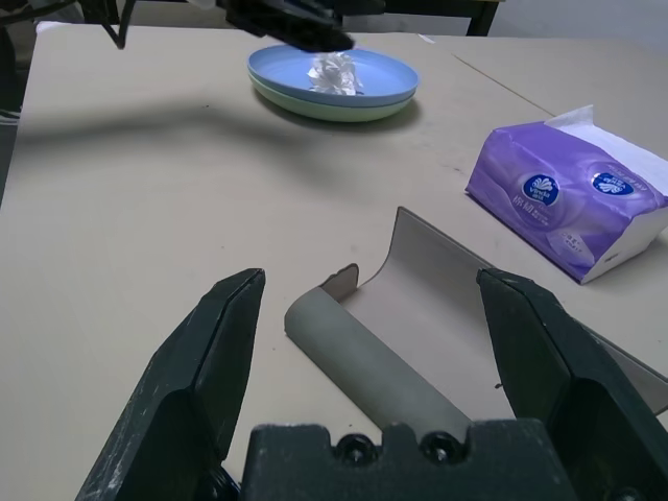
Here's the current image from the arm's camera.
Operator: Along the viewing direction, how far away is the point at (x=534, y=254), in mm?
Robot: 301 millimetres, roughly.
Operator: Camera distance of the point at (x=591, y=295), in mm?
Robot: Looks like 276 millimetres.
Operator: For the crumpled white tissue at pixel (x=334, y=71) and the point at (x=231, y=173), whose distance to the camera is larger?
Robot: That would be the crumpled white tissue at pixel (x=334, y=71).
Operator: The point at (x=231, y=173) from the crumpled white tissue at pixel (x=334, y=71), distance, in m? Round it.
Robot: Just about 0.16 metres.
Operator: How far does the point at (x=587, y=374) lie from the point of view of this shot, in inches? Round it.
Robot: That's 3 inches.
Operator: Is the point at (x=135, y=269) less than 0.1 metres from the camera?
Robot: no
